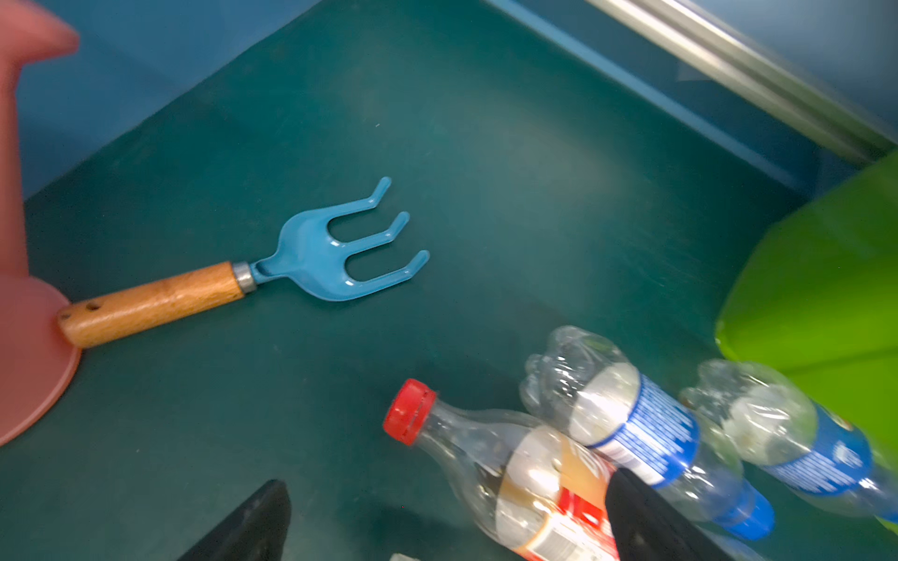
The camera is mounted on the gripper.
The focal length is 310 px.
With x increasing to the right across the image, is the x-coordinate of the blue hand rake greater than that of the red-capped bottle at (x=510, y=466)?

no

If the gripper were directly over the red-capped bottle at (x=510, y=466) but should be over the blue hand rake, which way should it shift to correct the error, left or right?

left

